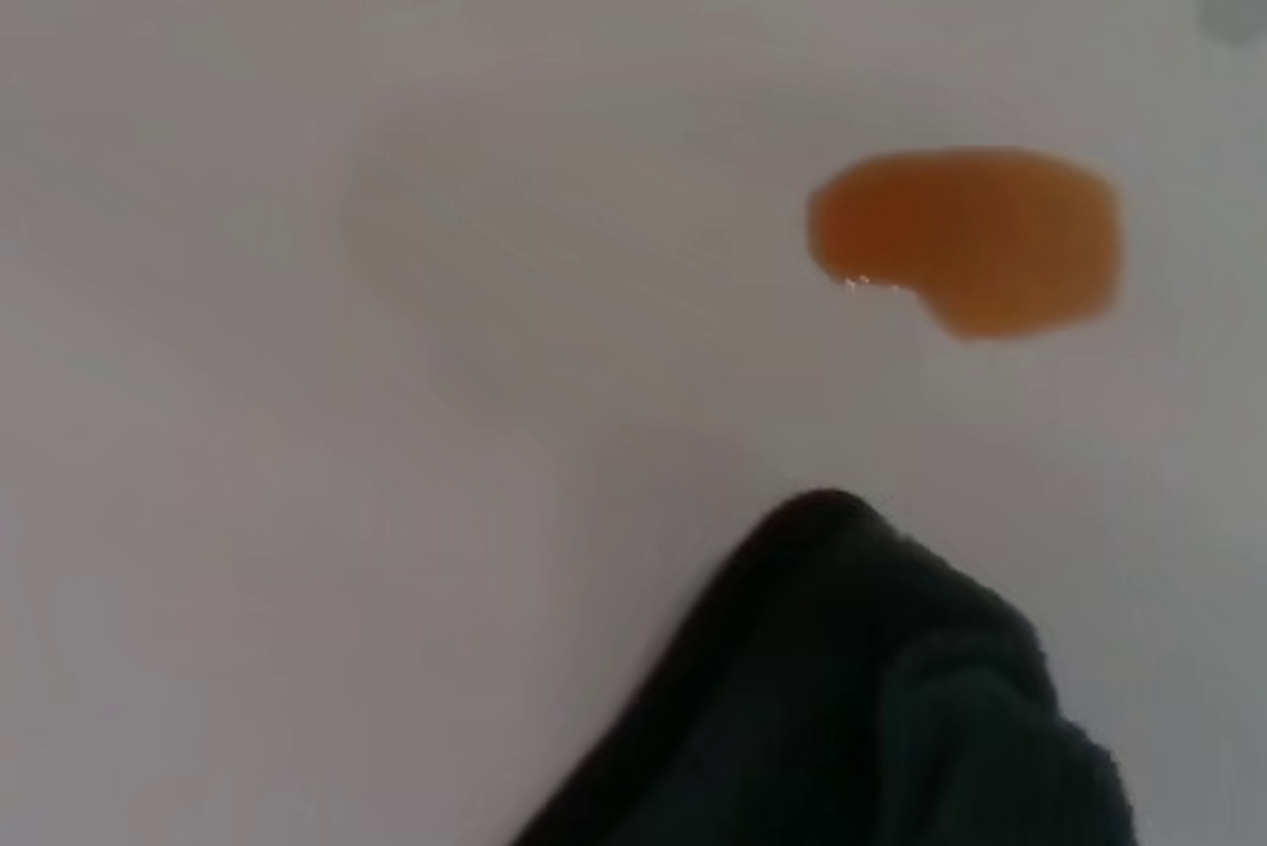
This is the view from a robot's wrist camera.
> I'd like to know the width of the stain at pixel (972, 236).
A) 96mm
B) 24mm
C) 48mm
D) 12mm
C
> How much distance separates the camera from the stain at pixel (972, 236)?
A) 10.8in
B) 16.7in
A
